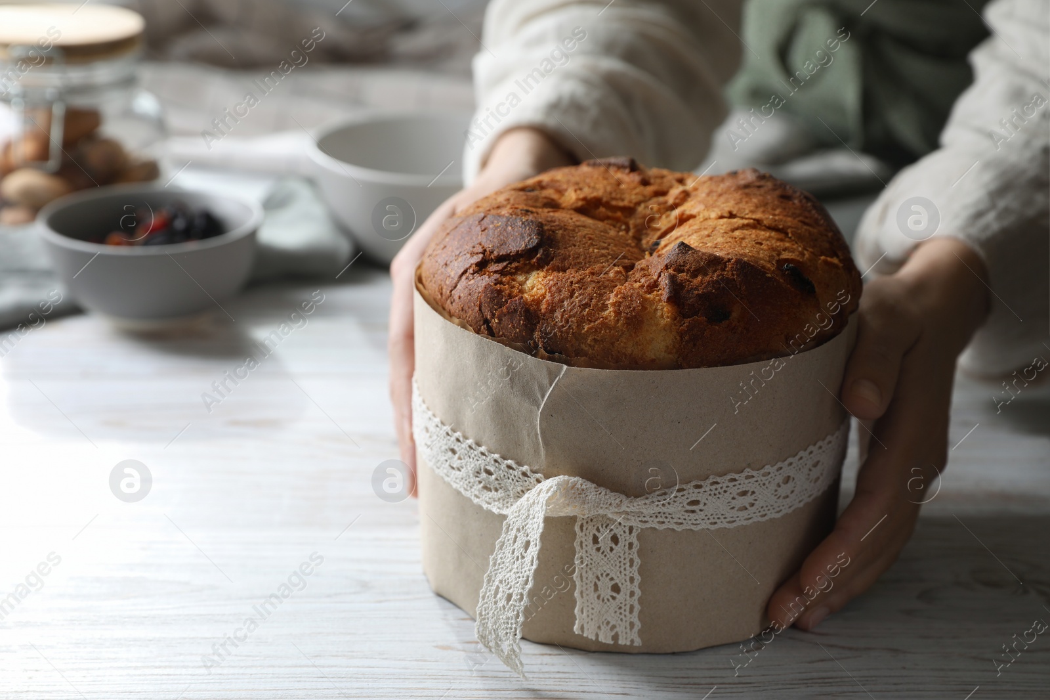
more distant of the gray bowl near <148, 265> / the kraft paper wrapper:
the gray bowl
the gray bowl near <148, 265> tip-to-tip length:
0.119 m
est. distance the gray bowl near <148, 265> to the kraft paper wrapper near <623, 463>:
0.367 m
the kraft paper wrapper span:
0.161 m
